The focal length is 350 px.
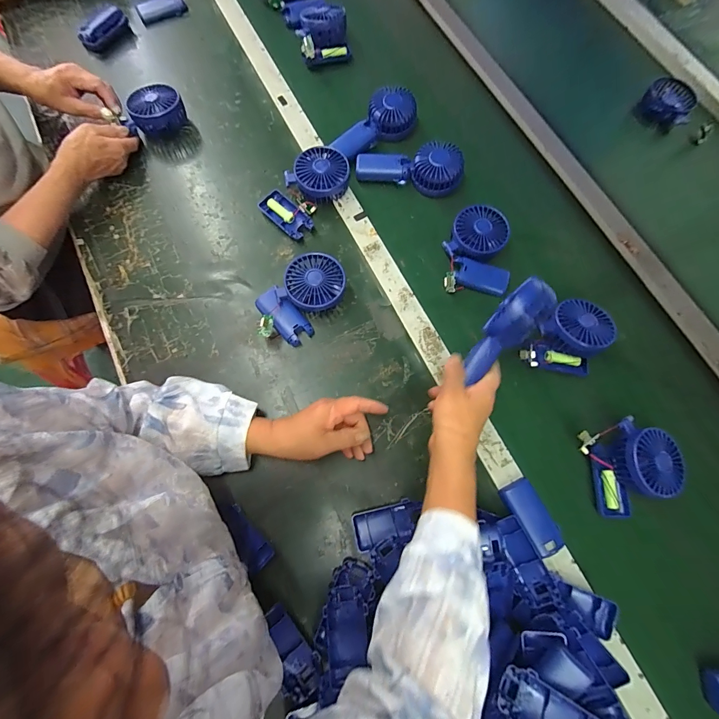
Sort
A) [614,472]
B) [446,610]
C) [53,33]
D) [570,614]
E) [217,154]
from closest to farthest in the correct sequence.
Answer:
[446,610] → [570,614] → [614,472] → [217,154] → [53,33]

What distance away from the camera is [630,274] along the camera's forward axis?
0.561m

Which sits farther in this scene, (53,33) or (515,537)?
(53,33)

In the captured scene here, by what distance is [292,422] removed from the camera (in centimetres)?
42.3

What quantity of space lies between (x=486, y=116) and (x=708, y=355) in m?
0.571

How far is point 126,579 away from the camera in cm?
23.8

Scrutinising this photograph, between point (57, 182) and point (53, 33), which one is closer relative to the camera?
point (57, 182)

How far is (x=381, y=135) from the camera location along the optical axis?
62.3 centimetres

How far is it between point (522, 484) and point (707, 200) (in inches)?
26.32

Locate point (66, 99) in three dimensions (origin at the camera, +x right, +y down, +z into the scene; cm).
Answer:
(-45.4, -40.3, 53.6)

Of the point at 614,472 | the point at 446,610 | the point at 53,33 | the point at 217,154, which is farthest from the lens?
the point at 53,33

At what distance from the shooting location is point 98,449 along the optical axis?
264 millimetres

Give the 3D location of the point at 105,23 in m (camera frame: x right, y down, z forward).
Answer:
(-0.465, -0.617, 0.636)

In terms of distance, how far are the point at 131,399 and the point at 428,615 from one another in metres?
0.376

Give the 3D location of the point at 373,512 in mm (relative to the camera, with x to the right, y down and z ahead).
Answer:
(18, 196, 441)

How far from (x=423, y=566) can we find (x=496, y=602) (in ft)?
0.591

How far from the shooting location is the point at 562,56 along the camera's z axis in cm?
84.6

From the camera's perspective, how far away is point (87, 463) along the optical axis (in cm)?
25.6

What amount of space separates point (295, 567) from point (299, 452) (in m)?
0.147

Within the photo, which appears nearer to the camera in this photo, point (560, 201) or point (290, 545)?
point (290, 545)

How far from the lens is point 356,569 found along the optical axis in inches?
16.91

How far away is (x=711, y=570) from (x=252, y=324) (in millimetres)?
723

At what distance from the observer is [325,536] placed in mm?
444
